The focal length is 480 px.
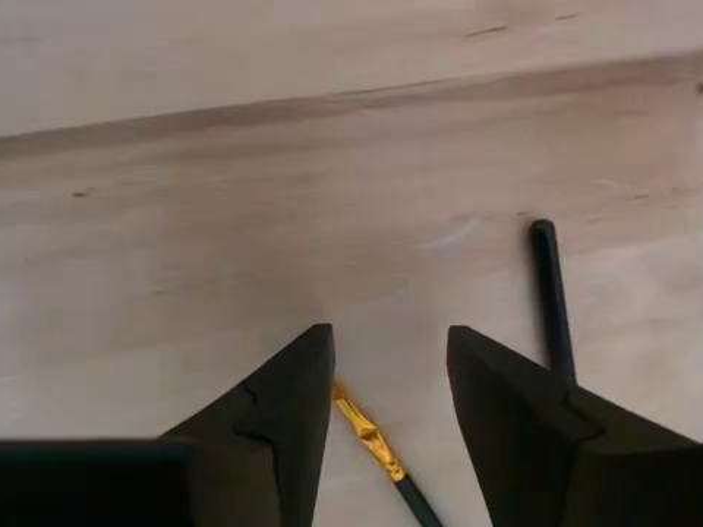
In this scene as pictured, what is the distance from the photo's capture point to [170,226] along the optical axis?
9.5 cm

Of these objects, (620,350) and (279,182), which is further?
(620,350)

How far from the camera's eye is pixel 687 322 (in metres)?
0.127

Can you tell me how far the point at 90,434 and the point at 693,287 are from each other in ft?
0.498

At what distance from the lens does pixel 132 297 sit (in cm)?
9.6

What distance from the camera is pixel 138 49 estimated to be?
8.7 cm

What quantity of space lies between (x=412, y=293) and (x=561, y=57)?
62mm

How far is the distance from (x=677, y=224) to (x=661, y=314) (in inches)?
0.93

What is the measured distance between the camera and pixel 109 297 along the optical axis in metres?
0.095

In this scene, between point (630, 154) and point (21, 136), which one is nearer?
point (21, 136)

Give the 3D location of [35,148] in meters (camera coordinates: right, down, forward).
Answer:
(-0.058, -0.021, 0.087)

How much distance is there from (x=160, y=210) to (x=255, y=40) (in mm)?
38

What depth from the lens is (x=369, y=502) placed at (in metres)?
0.118

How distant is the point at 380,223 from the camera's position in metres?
0.104

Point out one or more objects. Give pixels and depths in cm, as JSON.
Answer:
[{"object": "gold ferrule", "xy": [366, 436], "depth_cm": 11.3}, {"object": "dark handle", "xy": [549, 299], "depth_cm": 11.5}]

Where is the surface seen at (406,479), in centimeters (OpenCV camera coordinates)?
(1.4, 5.4, 11.7)

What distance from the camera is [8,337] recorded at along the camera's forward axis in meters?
0.092
